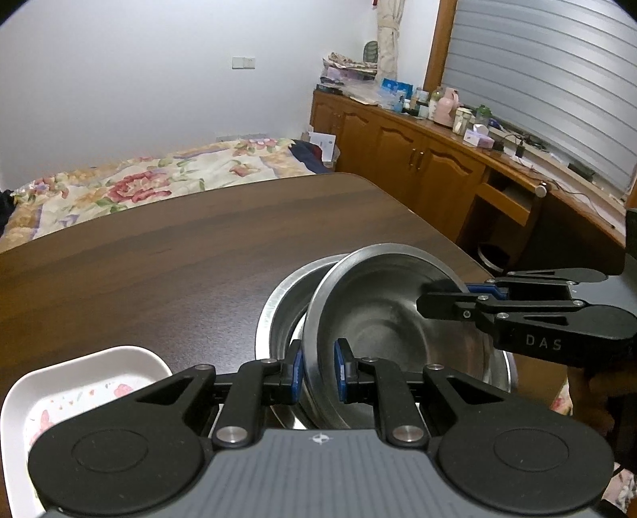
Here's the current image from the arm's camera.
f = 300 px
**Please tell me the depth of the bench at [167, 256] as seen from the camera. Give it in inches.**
Approximately 10.8 in

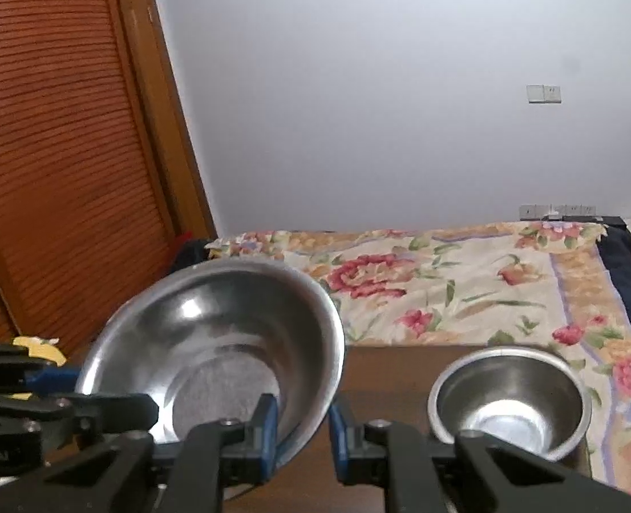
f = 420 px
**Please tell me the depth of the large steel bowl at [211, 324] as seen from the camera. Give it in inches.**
Approximately 8.0 in

